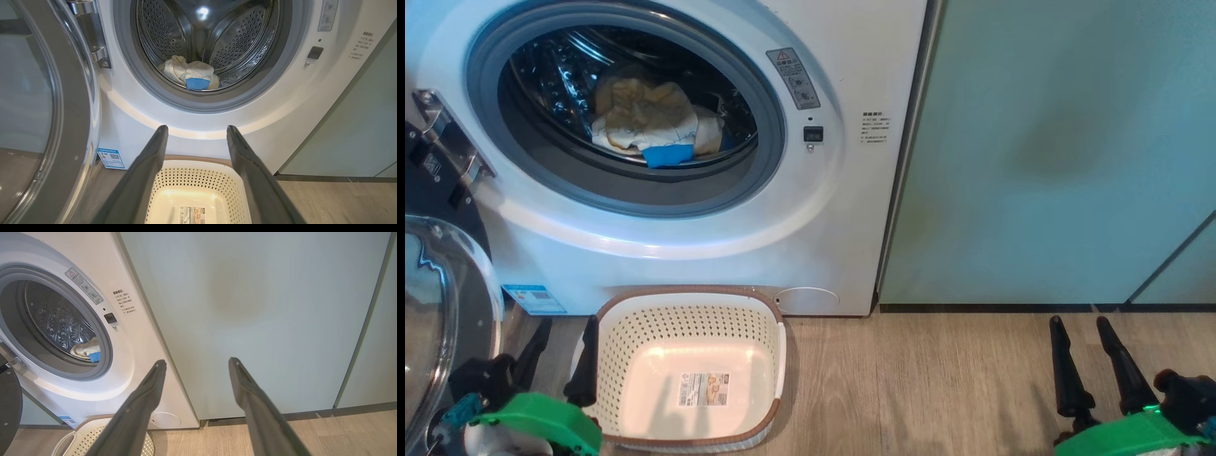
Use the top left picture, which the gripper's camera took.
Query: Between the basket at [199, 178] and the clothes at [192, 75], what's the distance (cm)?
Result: I'd say 34.4 centimeters.
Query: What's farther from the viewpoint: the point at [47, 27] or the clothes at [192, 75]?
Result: The clothes at [192, 75] is deeper.
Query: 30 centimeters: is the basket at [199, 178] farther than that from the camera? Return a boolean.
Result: true
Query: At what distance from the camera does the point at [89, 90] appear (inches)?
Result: The camera is 6.2 inches from the point at [89, 90].
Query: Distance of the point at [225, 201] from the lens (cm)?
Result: I'd say 50.3 centimeters.
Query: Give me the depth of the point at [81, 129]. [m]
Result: Roughly 0.183 meters from the viewpoint.
